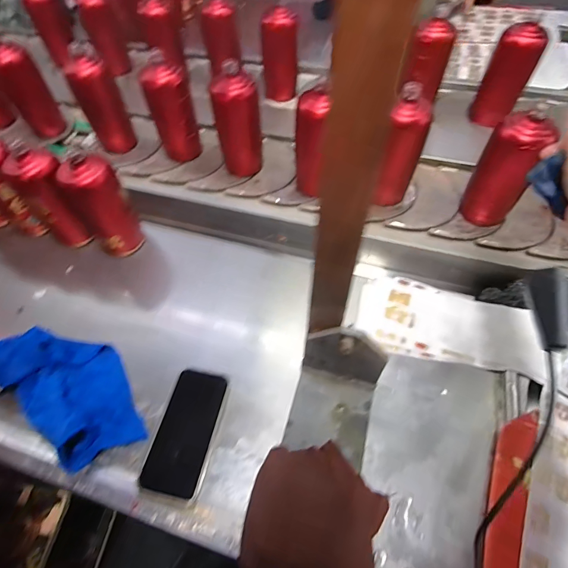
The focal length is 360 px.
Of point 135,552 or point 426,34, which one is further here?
point 426,34

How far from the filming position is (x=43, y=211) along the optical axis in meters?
0.573

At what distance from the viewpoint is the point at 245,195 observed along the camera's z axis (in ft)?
2.237

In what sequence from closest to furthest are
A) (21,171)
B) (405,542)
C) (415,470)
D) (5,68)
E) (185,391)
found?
(405,542), (415,470), (185,391), (21,171), (5,68)

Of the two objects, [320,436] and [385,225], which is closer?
[320,436]

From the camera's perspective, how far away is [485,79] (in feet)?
2.351

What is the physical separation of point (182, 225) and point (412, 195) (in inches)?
17.60

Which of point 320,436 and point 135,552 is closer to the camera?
point 320,436

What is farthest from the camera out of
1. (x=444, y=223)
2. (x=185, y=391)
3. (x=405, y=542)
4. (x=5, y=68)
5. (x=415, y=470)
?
(x=5, y=68)

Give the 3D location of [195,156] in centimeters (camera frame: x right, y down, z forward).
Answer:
(-18.5, -26.5, 74.6)

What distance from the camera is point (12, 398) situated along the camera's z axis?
0.484m

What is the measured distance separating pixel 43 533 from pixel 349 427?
497mm

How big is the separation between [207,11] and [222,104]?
0.315 metres

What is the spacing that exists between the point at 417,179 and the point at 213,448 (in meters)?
0.579

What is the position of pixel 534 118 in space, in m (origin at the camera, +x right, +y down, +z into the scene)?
(0.338, -0.223, 0.496)

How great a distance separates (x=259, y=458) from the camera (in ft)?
1.443

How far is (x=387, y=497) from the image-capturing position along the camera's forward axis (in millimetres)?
416

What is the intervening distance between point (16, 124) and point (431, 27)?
35.75 inches

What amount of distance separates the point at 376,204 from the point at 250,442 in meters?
0.439

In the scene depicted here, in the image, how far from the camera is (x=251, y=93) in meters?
0.605

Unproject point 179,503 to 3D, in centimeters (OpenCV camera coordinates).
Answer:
(-12.1, 25.5, 40.9)

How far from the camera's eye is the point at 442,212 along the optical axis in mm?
645

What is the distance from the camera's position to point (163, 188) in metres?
0.677
